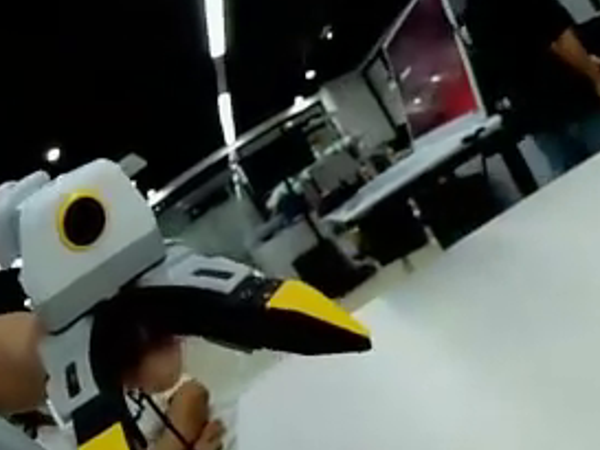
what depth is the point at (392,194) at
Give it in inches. 23.5in
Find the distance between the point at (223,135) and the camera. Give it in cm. 534.1cm
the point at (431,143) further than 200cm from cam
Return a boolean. false
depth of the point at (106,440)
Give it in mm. 143mm
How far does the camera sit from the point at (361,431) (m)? 0.287m
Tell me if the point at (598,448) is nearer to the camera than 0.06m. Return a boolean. false
